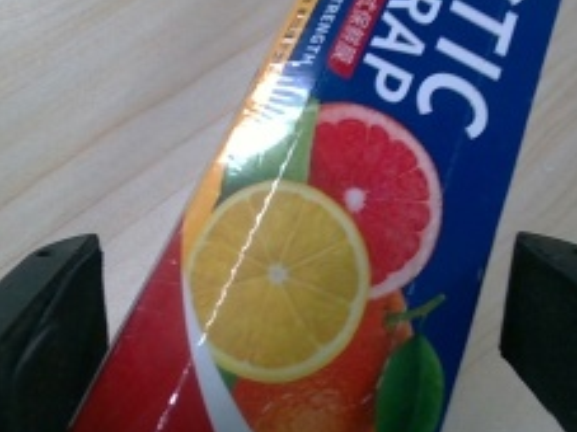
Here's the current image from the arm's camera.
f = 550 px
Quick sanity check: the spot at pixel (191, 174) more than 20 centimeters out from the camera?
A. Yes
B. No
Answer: B.
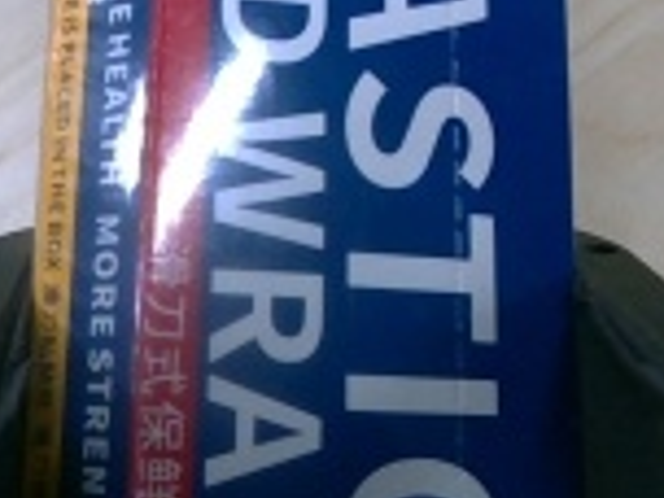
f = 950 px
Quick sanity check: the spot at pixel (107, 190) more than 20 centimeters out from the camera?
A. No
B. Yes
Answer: A.
